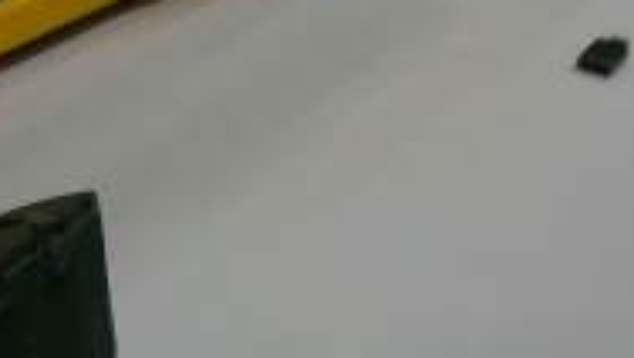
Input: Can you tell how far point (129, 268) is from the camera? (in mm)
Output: Approximately 214 mm.
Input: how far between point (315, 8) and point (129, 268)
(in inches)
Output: Approximately 6.9 in.
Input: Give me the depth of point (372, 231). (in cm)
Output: Approximately 21.7 cm.
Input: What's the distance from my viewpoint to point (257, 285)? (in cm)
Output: Approximately 20.4 cm.
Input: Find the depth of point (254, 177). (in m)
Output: Approximately 0.243 m.
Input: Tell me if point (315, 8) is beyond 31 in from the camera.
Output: No.
